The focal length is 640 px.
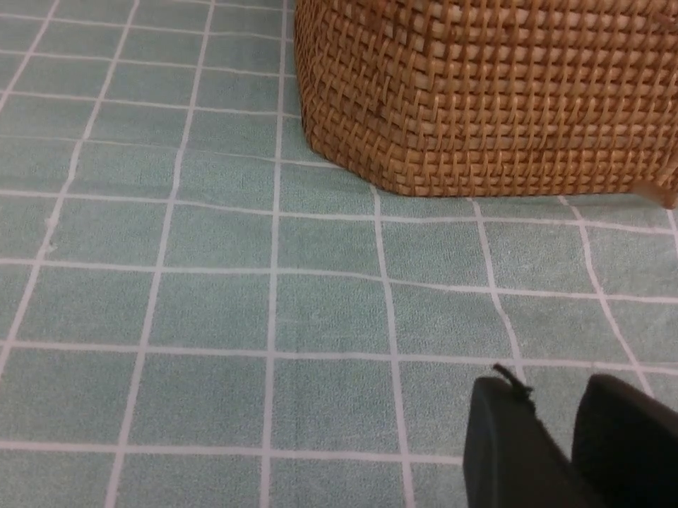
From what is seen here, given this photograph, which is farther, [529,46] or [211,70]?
[211,70]

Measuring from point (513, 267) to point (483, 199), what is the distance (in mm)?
44

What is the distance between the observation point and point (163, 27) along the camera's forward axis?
389mm

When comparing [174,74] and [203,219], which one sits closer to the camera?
[203,219]

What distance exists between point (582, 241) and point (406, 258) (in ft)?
0.284

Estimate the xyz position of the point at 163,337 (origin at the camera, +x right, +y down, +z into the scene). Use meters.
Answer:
(-0.067, 0.032, 0.238)

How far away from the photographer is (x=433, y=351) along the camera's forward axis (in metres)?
0.251

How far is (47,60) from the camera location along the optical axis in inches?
13.79

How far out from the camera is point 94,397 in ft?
0.715

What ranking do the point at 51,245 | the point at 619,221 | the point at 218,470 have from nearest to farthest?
1. the point at 218,470
2. the point at 51,245
3. the point at 619,221

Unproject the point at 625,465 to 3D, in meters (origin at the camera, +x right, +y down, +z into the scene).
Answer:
(0.045, 0.034, 0.104)

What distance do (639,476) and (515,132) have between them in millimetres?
216

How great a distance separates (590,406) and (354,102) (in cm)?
20.9

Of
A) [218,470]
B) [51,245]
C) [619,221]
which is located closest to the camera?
[218,470]

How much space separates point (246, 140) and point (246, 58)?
7.7cm

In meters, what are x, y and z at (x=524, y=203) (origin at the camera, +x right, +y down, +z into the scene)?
(0.090, -0.025, 0.319)

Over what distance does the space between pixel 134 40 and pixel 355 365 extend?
25.0 centimetres

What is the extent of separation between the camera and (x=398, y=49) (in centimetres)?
26.8

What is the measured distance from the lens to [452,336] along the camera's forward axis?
25.7 cm

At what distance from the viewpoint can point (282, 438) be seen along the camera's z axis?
0.217 m

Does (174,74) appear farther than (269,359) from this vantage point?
Yes

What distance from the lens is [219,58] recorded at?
0.373 m

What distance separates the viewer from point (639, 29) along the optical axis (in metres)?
0.271
